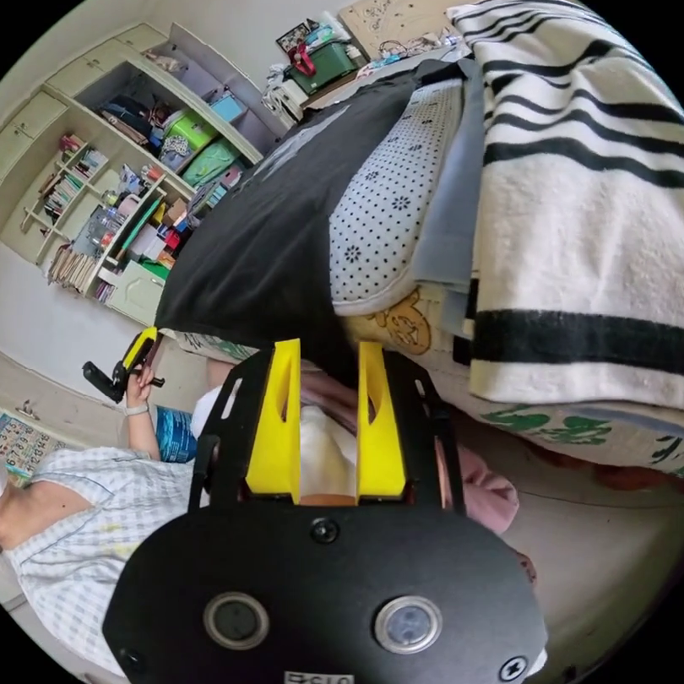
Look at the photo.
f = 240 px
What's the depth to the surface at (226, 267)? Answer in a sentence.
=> The depth is 0.254 meters.
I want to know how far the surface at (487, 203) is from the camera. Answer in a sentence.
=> It's roughly 0.066 meters from the lens.
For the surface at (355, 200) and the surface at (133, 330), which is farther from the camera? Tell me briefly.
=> The surface at (133, 330), I'd say.
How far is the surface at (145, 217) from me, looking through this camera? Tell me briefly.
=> Somewhere near 1.499 meters.
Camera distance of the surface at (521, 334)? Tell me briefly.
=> Roughly 0.059 meters.
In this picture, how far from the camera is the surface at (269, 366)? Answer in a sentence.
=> Its depth is about 0.096 meters.
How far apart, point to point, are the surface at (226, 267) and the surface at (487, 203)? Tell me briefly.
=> approx 0.268 meters
